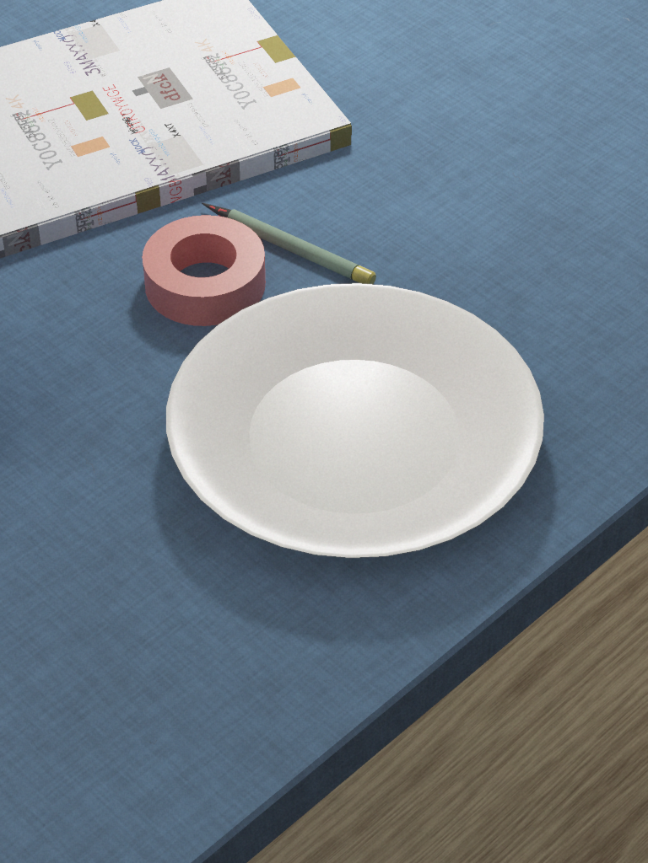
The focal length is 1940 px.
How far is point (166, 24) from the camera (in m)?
1.07
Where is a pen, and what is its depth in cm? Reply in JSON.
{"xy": [299, 246], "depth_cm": 95.7}
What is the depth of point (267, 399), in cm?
88.9
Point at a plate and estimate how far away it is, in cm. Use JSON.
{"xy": [354, 420], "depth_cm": 88.0}
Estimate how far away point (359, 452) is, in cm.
86.6
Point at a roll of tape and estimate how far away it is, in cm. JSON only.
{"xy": [203, 247], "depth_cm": 95.2}
